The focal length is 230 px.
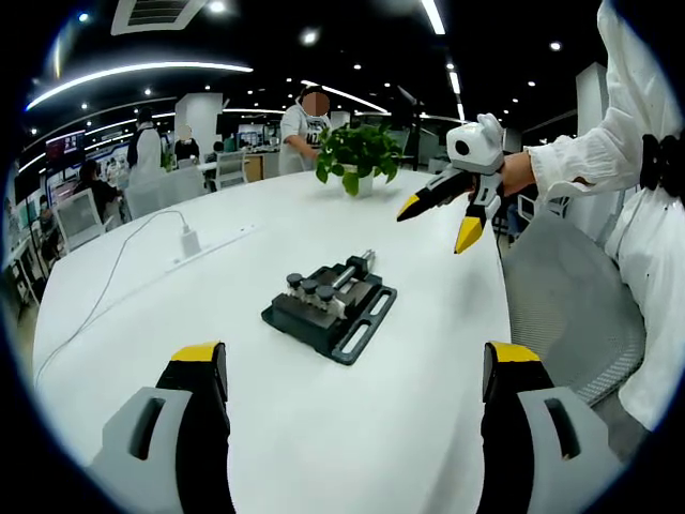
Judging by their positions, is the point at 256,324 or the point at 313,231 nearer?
the point at 256,324

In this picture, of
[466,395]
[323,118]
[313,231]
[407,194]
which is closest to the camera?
[466,395]

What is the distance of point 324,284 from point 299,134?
4.790 feet

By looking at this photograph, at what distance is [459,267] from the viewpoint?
42.0 cm

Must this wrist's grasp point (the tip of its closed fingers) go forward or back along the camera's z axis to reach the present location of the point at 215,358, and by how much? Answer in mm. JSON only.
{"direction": "back", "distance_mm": 40}

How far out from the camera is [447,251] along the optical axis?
48.3 centimetres

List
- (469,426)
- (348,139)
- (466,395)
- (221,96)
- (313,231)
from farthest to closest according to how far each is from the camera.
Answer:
(221,96)
(348,139)
(313,231)
(466,395)
(469,426)

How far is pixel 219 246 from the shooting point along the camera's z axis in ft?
1.477

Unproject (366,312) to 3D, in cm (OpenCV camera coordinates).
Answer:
(2.2, 8.2, 29.0)

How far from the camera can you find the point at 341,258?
435 mm

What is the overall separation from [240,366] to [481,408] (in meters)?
0.261

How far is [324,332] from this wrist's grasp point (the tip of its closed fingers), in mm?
109

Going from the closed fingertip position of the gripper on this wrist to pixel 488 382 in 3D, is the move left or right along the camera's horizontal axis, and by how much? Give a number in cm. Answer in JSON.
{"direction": "right", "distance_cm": 5.6}

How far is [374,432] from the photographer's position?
152mm

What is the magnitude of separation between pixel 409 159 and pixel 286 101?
4.933 metres

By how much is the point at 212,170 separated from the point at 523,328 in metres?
3.588

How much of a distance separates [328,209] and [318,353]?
55.0cm

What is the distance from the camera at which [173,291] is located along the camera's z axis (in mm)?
296

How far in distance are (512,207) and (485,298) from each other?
2.539 metres

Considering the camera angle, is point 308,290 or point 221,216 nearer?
point 308,290

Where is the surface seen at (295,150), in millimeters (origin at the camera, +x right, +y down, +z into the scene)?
(-402, -743, 1536)

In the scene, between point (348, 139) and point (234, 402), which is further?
point (348, 139)

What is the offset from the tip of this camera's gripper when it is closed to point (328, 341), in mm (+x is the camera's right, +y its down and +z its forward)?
(-26, 36, 107)

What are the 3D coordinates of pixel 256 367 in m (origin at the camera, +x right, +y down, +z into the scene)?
(-0.102, 0.128, 0.206)

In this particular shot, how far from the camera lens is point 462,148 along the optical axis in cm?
25.4

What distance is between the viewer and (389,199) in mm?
869

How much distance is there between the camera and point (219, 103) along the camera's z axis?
4157mm
